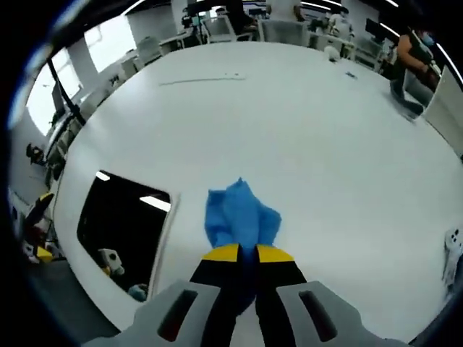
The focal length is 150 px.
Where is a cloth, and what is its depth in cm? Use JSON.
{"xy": [239, 218], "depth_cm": 11.8}
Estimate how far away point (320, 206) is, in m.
0.167
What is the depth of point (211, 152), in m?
0.219
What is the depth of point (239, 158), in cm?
20.9
